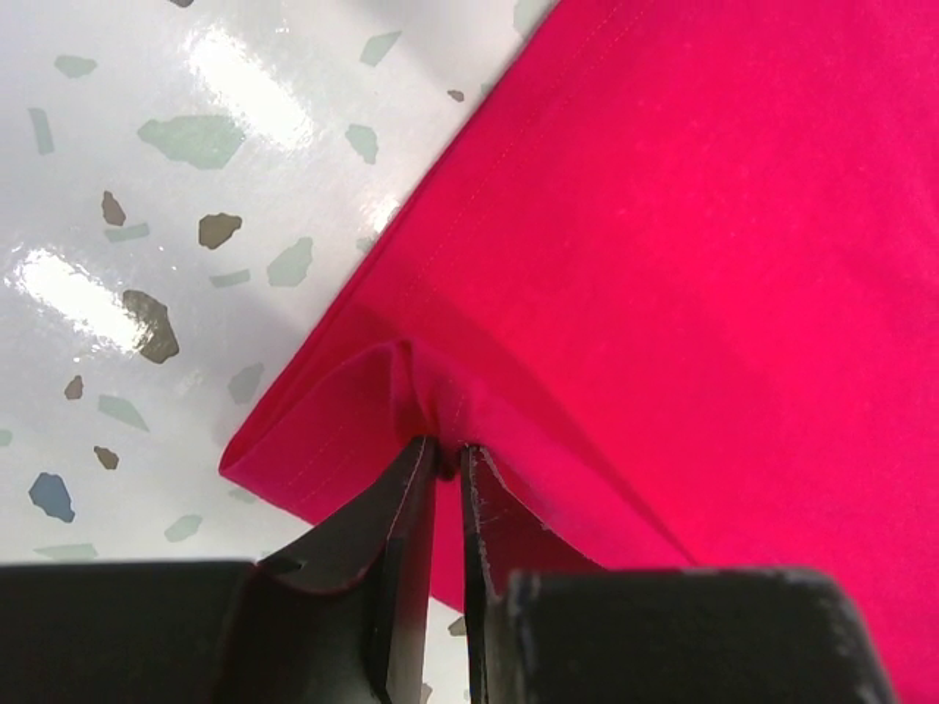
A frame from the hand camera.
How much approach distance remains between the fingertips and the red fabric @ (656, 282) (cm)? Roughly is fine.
7 centimeters
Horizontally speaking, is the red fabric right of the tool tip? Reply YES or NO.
YES
